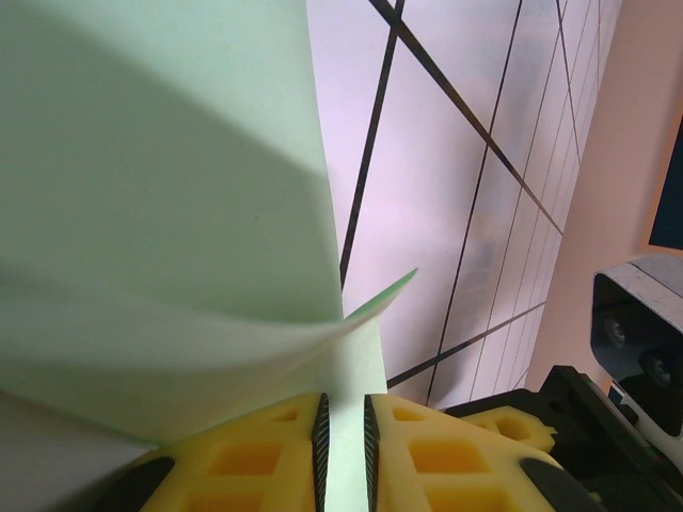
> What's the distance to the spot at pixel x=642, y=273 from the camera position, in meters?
About 0.133 m.
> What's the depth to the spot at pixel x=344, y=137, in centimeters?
It's roughly 9.1 cm from the lens.
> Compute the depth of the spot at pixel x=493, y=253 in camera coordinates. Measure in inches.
Somewhere near 9.5 in.
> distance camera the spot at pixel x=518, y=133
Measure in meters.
Its depth is about 0.229 m.
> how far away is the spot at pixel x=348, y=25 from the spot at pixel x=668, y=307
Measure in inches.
Approximately 4.7 in.
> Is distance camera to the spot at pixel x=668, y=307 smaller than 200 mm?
Yes
